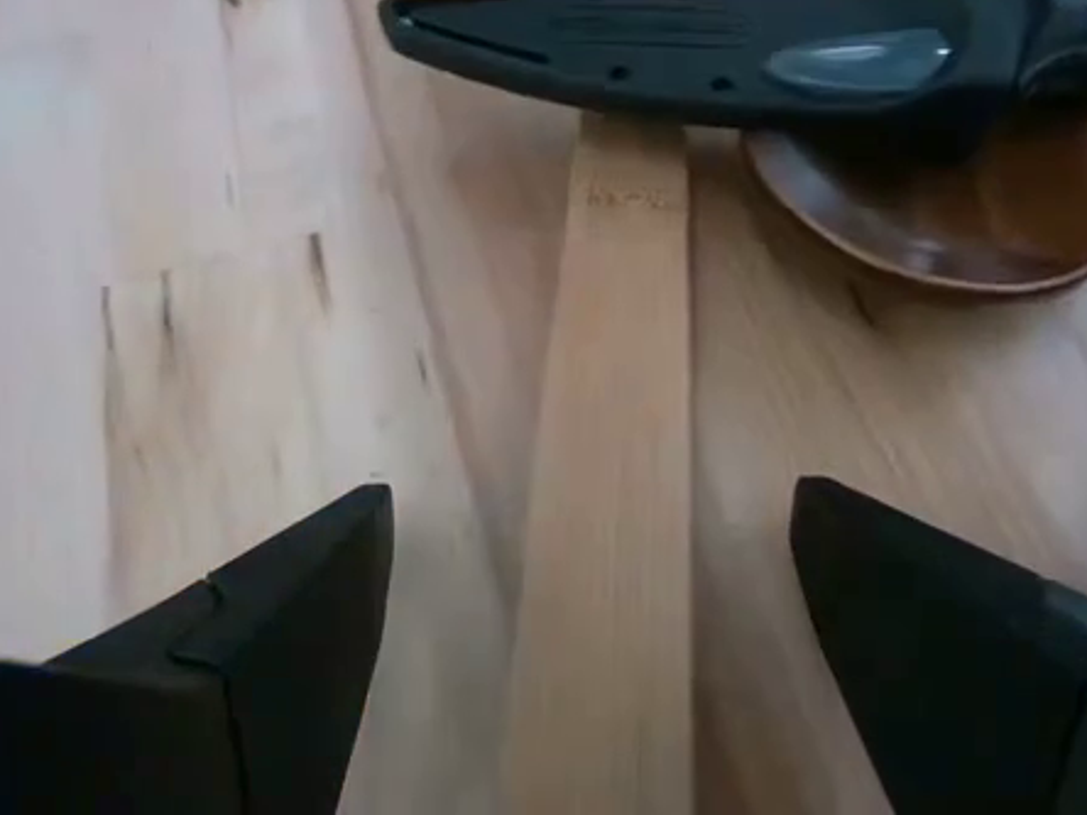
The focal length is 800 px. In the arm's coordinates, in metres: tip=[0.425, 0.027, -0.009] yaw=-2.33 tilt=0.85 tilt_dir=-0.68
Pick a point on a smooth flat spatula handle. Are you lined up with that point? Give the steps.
Smooth flat spatula handle: at (615, 424)
Where the gripper would land if it went straight down: (605, 524)
Gap right in the picture: about 0.003 m
Gap up in the picture: about 0.015 m
Picture right, in the arm's axes = (cos(yaw), sin(yaw)) = (cos(-2.33), sin(-2.33)) = (-0.688, -0.725)
Picture up, in the arm's axes = (-sin(yaw), cos(yaw)) = (0.725, -0.688)
Move = gap right * picture right + gap up * picture up = 0.003 * (-0.688, -0.725) + 0.015 * (0.725, -0.688) = (0.009, -0.012) m
New position = tip + move = (0.425, 0.027) + (0.009, -0.012) = (0.434, 0.015) m
Length of the move = sqrt(0.009^2 + (-0.012)^2) = 0.015 m
Lined up (within 0.02 m)? 0.015 < 0.02, so yes
